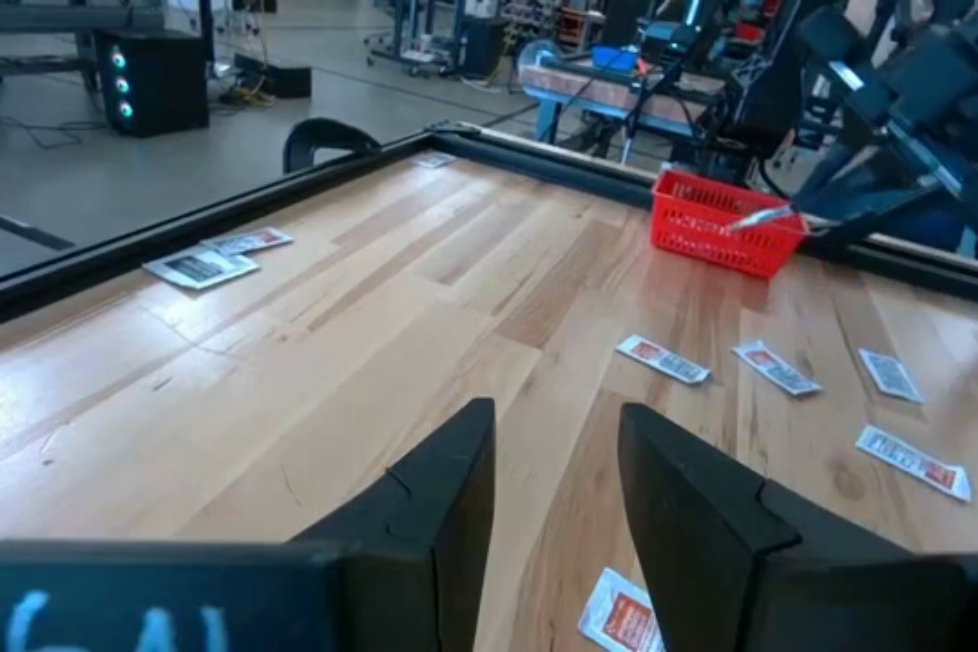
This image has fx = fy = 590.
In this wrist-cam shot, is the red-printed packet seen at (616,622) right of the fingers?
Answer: yes
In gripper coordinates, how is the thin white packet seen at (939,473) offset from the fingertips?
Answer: 25.4 cm right, 15.2 cm down and 21.6 cm forward
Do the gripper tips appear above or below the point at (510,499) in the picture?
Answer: above
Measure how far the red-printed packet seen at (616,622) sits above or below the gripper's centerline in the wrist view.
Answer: 13.8 cm down
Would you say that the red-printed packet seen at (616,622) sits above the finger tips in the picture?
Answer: no
